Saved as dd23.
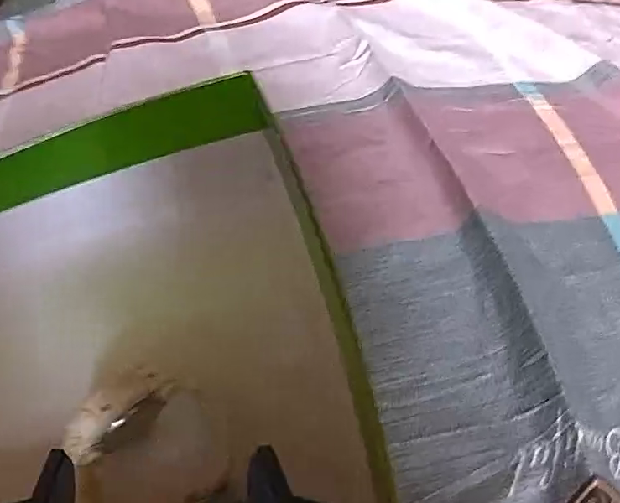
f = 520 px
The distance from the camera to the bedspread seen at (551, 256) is 243 mm.
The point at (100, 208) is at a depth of 261 mm.
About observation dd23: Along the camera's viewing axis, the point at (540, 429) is 183 mm out.
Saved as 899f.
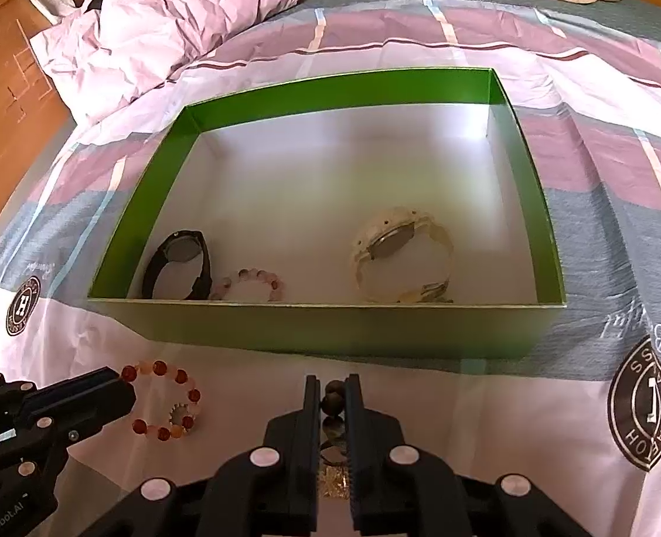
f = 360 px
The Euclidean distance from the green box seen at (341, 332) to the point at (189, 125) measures 253 mm.
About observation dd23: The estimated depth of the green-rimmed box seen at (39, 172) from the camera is 233 mm.
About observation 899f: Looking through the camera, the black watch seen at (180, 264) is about 285 mm away.
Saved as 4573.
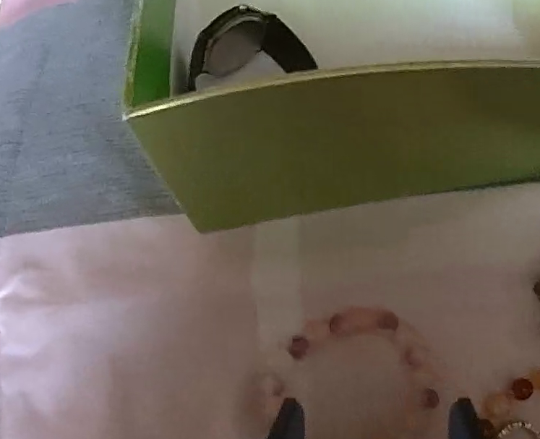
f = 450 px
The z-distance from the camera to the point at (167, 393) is 139 mm.
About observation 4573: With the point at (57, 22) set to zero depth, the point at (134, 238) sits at -66 mm.
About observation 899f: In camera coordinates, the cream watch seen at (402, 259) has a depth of 242 mm.
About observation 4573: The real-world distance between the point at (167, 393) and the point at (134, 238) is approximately 58 mm.
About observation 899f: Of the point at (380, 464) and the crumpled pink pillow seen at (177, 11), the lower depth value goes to the point at (380, 464).
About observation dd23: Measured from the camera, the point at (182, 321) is 235 mm away.
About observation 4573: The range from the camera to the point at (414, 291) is 142 mm.
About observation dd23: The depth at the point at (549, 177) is 276 mm.
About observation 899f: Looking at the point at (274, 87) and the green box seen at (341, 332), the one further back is the point at (274, 87).
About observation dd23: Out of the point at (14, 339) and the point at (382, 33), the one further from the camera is the point at (382, 33).
